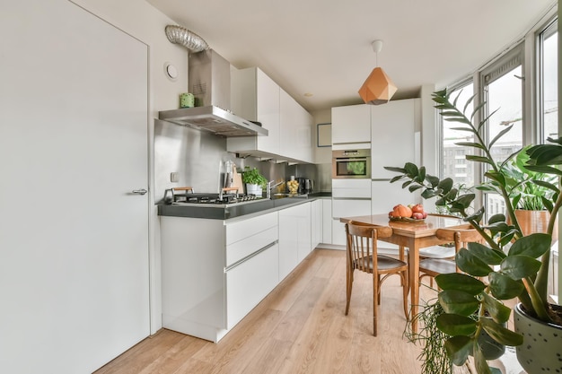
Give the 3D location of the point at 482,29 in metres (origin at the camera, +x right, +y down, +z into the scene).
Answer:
(1.81, -1.42, 2.36)

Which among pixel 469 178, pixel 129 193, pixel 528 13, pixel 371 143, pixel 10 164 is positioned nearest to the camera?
pixel 10 164

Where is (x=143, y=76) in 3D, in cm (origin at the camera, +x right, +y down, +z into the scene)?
(-100, -80, 192)

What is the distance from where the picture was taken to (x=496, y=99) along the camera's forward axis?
2.91 metres

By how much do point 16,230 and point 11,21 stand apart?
3.29 ft

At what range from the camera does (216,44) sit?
256 cm

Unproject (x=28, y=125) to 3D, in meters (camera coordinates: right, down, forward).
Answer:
(-1.27, -0.31, 1.32)

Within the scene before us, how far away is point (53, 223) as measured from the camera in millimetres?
1413

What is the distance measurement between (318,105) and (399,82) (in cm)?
141

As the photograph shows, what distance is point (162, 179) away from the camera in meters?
2.08

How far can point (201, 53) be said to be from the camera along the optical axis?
234 cm

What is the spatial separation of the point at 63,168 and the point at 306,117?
3592 millimetres

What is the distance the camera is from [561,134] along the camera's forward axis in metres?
0.76

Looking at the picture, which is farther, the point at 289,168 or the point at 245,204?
the point at 289,168

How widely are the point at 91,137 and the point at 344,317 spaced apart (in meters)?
2.24

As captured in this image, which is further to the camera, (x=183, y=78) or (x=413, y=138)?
(x=413, y=138)

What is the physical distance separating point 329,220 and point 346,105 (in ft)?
6.67

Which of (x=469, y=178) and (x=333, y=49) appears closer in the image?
(x=333, y=49)

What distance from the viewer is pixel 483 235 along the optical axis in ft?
2.18

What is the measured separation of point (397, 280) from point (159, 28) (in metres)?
3.38

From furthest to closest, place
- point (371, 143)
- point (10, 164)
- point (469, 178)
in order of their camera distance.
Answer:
point (371, 143)
point (469, 178)
point (10, 164)

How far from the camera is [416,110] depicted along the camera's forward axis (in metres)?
3.88

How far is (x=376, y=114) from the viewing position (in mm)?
4016
